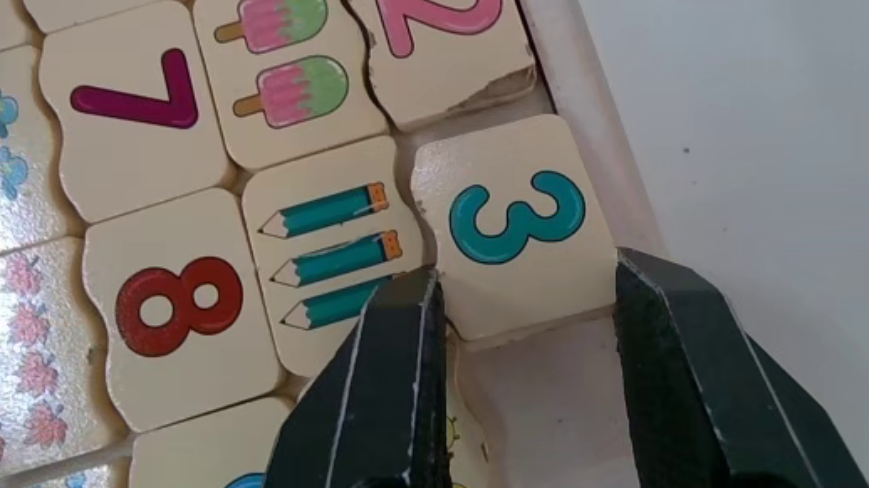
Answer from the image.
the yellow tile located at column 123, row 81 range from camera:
0.112 m
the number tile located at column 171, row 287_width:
0.026 m
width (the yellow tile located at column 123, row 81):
0.026 m
